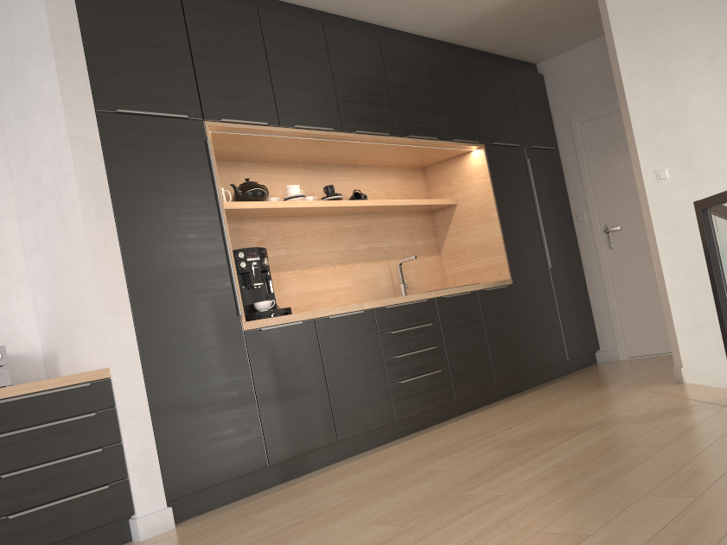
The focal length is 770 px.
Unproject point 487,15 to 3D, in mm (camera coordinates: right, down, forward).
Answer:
(873, -1817, 5460)

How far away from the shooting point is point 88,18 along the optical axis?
140 inches

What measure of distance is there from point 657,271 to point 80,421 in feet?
11.3

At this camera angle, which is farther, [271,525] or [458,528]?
[271,525]

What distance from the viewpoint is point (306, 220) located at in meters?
5.17

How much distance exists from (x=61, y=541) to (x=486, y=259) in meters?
3.78

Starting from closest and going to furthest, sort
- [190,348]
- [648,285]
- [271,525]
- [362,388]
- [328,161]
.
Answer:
[271,525], [190,348], [362,388], [328,161], [648,285]

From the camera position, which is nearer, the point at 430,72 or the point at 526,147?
the point at 430,72

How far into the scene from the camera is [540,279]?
612cm

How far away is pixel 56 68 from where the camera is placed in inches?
133

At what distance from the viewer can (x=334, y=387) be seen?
13.9 ft

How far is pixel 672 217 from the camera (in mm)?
4692

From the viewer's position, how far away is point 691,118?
474cm

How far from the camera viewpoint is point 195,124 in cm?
388

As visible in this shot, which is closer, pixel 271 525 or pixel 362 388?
pixel 271 525

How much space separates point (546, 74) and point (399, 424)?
3.70 m

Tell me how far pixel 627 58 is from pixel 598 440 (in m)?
2.51

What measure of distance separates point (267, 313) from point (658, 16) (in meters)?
3.04

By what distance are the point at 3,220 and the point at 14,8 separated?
99 cm

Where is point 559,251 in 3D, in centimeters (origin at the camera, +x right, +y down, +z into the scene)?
(165, -17, 644)

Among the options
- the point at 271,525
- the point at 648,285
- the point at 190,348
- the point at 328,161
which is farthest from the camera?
the point at 648,285

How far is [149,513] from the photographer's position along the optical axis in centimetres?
329

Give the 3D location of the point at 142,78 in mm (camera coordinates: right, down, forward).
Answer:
(-1060, -931, 3701)
